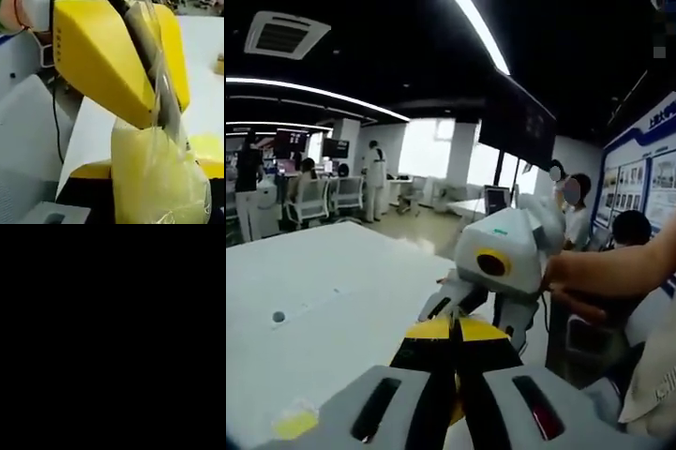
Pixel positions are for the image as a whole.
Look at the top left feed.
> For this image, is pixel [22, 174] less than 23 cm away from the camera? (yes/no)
no
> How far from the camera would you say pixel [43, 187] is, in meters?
0.357 m
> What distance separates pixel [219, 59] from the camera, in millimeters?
563 mm
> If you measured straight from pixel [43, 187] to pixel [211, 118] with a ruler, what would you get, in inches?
16.9 in
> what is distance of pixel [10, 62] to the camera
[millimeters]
1779 mm
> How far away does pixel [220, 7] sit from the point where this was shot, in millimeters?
3913 mm
